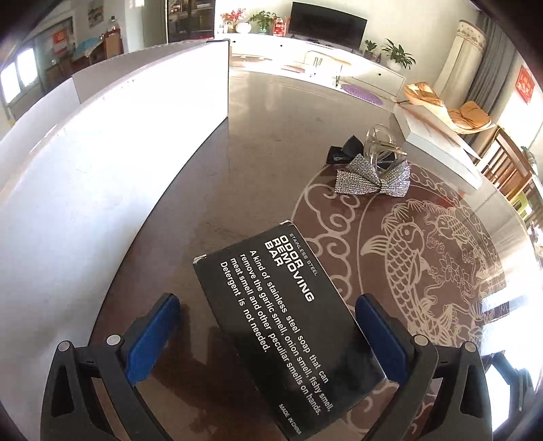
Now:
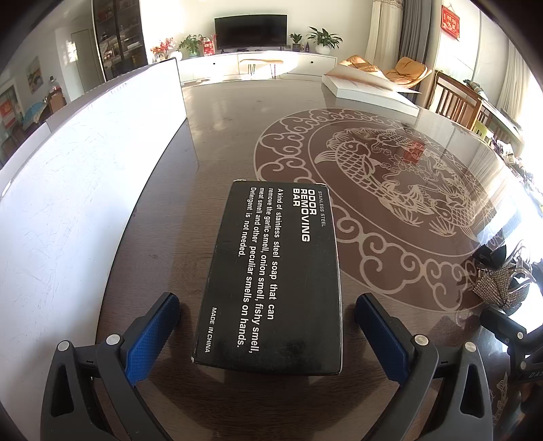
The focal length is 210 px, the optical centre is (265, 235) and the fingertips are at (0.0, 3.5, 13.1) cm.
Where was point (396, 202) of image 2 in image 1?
[423, 330]
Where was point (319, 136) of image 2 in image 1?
[376, 207]
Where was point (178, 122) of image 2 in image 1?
[217, 121]
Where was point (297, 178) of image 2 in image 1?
[333, 276]
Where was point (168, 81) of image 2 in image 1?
[215, 67]
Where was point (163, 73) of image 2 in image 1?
[211, 55]
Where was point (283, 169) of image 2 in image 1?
[321, 255]
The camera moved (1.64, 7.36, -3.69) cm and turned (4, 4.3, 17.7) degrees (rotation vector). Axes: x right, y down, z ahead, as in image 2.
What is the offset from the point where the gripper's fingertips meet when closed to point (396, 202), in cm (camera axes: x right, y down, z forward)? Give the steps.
Same point in image 1: (423, 330)
Lens distortion: too large to triangulate
Estimated depth ≈ 16.2 cm
Right of the camera ≈ 11.8 cm
Down from the camera ≈ -3.0 cm
From the fingertips = (right, down, depth) - fingertips = (11.8, -3.0, 16.2) - (0.0, 3.5, 13.1) = (11.8, -6.5, 3.1) cm
If I closed now, would that point be between the fingertips? no
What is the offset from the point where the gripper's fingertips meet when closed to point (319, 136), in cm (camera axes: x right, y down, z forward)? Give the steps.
Same point in image 1: (376, 207)
Lens distortion: too large to triangulate
Estimated depth ≈ 22.1 cm
Right of the camera ≈ 6.3 cm
Down from the camera ≈ -11.6 cm
From the fingertips = (right, down, depth) - fingertips = (6.3, -11.6, 22.1) - (0.0, 3.5, 13.1) = (6.3, -15.1, 9.0) cm
If I closed now, would that point be between the fingertips? no
